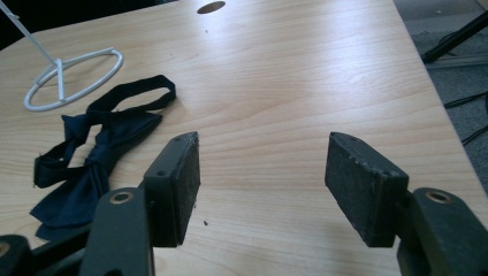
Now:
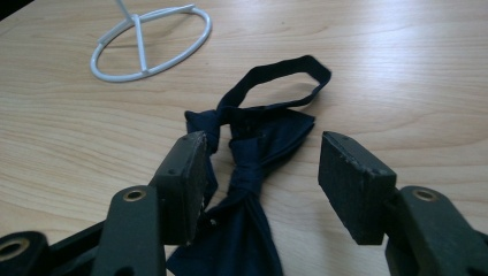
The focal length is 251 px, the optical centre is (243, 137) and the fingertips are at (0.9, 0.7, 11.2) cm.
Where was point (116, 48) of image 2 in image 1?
[50, 86]
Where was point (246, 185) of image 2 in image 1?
[93, 157]
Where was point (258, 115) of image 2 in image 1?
[114, 115]
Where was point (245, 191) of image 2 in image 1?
[91, 161]
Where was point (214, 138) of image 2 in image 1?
[84, 134]
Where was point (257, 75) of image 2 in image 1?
[121, 90]
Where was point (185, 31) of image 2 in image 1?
[104, 68]
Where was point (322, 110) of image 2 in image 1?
[171, 110]
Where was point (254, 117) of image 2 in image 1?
[112, 117]
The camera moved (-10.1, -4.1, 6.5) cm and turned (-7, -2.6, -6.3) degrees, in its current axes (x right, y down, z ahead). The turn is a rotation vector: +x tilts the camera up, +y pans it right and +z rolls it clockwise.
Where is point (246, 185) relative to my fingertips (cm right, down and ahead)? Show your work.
In image 1: (93, 157)
Lens distortion: small
Without the rotation = (93, 157) rotated by (7, 2.6, 6.3) degrees = (108, 111)
Shift in x = 108 − 246 = -138 px
Pixels from centre = 108 − 243 = -135 px
Depth = (focal length × move right − pixels from centre × move ahead) / shift = (251 × (-10.1) − (-135) × 6.5) / (-138) = (-2535.1 − (-877.5)) / (-138) = -1657.6 / (-138) = 12.0 cm
Right of the camera = (x − centre x) × depth / focal length = (246 − 243) × 12.0 / 251 = 0.1 cm
Down from the camera = (y − centre y) × depth / focal length = (185 − 137) × 12.0 / 251 = 2.3 cm
From the fingertips = (right, down, depth) − fingertips = (0.1, 2.3, 12.0) − (0.9, 0.7, 11.2) = (-0.8, 1.6, 0.8) cm
Between the fingers? maybe
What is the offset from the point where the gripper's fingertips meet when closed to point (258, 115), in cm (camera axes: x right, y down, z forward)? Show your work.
In image 1: (114, 115)
Lens distortion: small
Without the rotation = (114, 115) rotated by (7, 2.6, 6.3) degrees = (130, 71)
Shift in x = 130 − 258 = -128 px
Pixels from centre = 130 − 243 = -113 px
Depth = (focal length × move right − pixels from centre × move ahead) / shift = (251 × (-10.1) − (-113) × 6.5) / (-128) = (-2535.1 − (-734.5)) / (-128) = -1800.6 / (-128) = 14.1 cm
Right of the camera = (x − centre x) × depth / focal length = (258 − 243) × 14.1 / 251 = 0.8 cm
Down from the camera = (y − centre y) × depth / focal length = (115 − 137) × 14.1 / 251 = -1.2 cm
From the fingertips = (right, down, depth) − fingertips = (0.8, -1.2, 14.1) − (0.9, 0.7, 11.2) = (-0.1, -1.9, 2.9) cm
Between the fingers? no
